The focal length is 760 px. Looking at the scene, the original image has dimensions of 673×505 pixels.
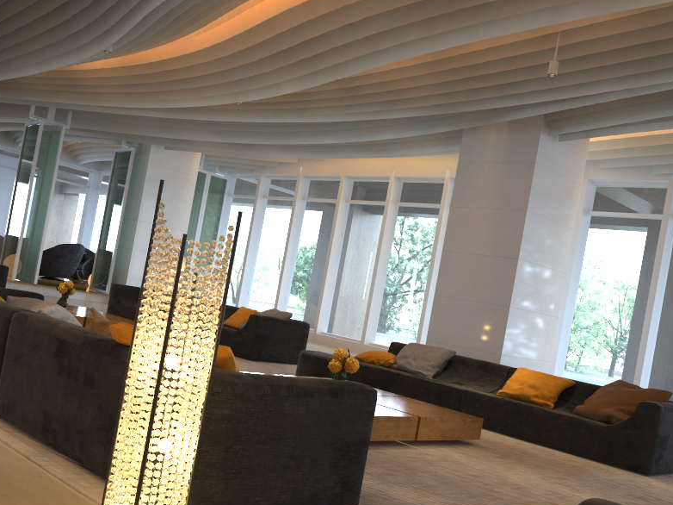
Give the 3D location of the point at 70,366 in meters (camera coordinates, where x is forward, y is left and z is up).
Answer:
(3.56, 1.23, -0.53)

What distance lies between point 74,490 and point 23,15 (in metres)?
9.23

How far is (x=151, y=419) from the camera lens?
2.11m

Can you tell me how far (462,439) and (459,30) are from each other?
12.6 feet

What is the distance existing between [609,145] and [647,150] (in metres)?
0.57

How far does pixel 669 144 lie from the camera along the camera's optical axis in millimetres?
10498

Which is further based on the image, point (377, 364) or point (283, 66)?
point (283, 66)

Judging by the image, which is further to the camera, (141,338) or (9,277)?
(9,277)

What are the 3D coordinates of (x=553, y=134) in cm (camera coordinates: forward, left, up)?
(973, -278, 151)

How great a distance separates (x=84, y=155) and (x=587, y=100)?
1649cm

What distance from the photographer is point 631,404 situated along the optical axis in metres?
6.41

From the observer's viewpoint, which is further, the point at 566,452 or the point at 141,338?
the point at 566,452

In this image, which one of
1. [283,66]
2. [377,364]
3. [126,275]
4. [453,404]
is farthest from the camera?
[126,275]

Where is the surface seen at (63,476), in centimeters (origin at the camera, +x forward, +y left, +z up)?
(320, 114, -94)

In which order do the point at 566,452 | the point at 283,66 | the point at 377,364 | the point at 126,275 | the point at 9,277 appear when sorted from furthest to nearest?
the point at 126,275
the point at 9,277
the point at 283,66
the point at 377,364
the point at 566,452

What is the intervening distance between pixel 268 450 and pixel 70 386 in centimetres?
111

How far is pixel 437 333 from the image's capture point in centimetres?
1037

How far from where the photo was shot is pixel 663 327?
35.5 ft

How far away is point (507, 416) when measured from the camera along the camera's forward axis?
671 cm

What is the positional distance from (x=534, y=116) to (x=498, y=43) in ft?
6.28

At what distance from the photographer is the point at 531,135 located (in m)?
9.85

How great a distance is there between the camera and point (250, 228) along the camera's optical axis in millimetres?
17819

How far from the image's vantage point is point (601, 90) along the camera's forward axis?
778cm
